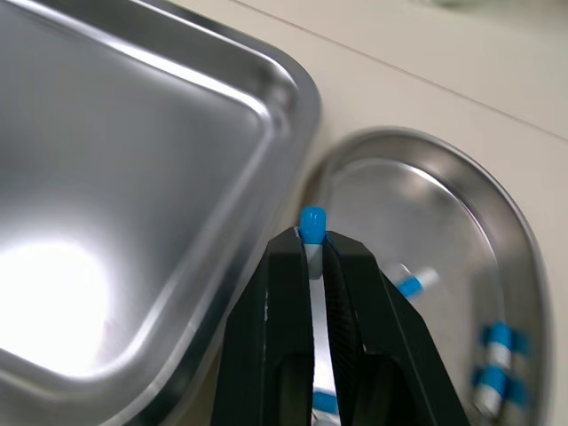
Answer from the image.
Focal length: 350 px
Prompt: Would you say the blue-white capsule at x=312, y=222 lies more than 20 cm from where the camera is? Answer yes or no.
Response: no

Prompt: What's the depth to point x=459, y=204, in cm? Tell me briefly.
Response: 19 cm.

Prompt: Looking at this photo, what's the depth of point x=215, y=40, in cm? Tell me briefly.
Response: 19 cm from the camera.

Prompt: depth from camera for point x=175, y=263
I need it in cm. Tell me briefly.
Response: Roughly 15 cm.

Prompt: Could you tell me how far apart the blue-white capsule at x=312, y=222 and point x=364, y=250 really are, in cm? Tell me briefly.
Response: Roughly 2 cm in a straight line.

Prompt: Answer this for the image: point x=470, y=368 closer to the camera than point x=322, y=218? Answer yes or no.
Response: no

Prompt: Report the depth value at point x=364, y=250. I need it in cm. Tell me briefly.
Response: 8 cm from the camera.

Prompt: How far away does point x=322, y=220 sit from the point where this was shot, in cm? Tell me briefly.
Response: Roughly 10 cm from the viewpoint.

